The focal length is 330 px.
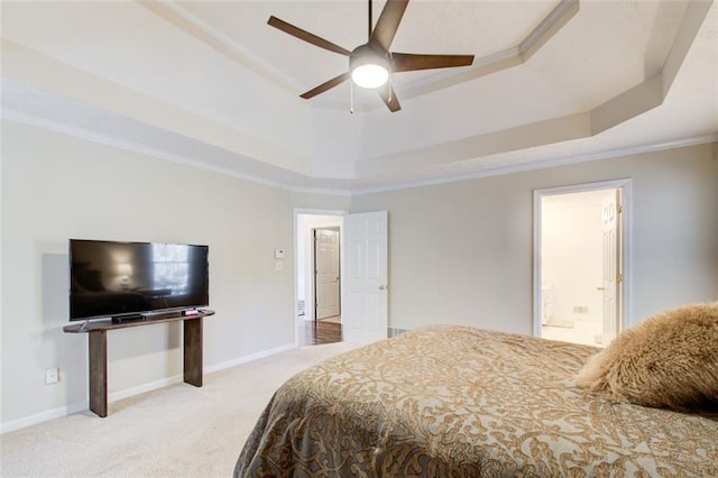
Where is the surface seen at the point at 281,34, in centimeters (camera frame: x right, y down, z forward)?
(-64, -169, 271)

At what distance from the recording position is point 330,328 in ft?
20.8

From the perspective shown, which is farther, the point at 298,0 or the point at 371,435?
the point at 298,0

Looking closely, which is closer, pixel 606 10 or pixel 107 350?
pixel 606 10

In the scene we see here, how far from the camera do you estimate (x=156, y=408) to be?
2910 mm

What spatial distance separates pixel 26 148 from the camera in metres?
2.66

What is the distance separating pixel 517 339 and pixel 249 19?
302cm

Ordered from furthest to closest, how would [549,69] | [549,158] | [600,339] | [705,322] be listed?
[600,339] > [549,158] > [549,69] > [705,322]

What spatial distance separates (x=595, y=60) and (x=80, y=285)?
4.50m

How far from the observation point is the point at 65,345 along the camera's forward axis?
2.83m

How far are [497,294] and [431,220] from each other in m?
1.30

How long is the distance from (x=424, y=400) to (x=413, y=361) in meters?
0.44

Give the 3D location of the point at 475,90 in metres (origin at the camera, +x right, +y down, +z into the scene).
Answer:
(1.16, -1.49, 3.29)

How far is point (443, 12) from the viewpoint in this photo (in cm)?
245

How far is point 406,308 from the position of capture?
4.80 metres

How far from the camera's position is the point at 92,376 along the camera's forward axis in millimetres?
2840

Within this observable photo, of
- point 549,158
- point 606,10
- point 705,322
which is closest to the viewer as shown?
point 705,322

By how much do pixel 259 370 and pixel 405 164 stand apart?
3099 millimetres

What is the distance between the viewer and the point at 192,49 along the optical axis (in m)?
2.71

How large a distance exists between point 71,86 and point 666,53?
4235 mm

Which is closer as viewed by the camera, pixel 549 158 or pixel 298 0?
pixel 298 0

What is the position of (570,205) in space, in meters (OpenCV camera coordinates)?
(4.11, -0.64, 6.38)

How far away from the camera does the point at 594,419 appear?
102 cm
